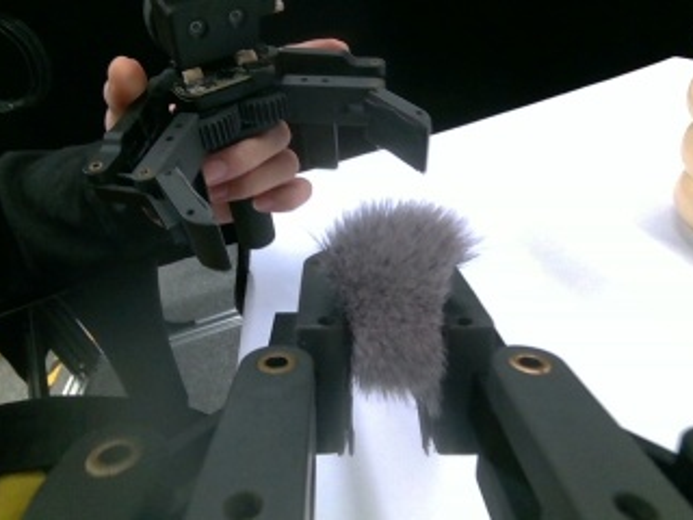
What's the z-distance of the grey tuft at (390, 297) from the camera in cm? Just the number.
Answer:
8.2
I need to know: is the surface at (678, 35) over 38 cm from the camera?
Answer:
yes
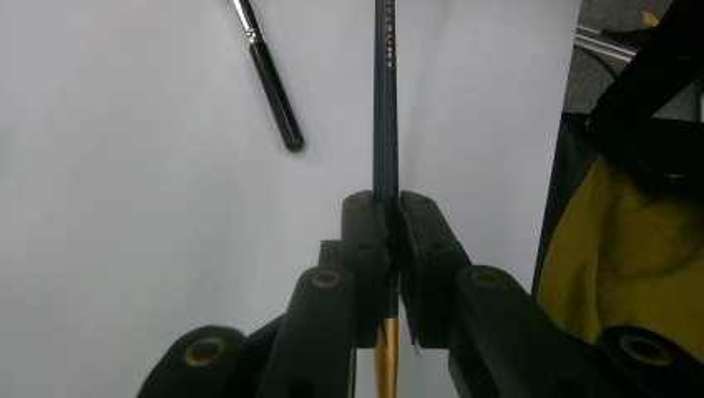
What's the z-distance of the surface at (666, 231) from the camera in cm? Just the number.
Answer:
26.9
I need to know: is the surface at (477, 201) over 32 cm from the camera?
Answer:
no
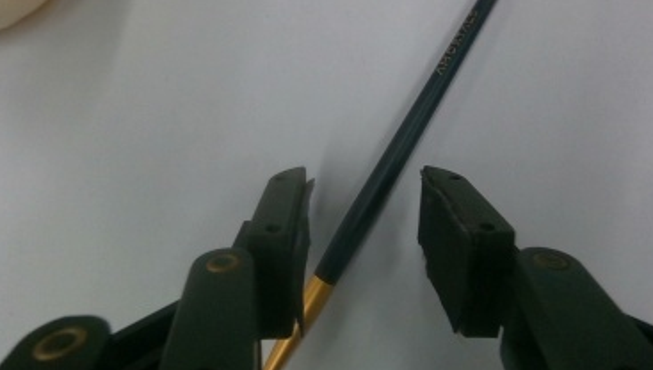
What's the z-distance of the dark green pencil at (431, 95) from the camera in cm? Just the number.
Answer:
12.2
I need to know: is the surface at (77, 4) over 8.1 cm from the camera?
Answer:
yes
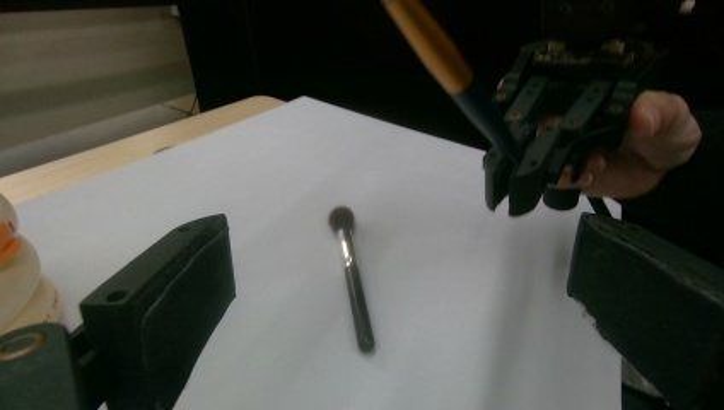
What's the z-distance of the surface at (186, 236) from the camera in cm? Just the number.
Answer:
7.9
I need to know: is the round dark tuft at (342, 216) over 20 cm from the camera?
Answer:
yes
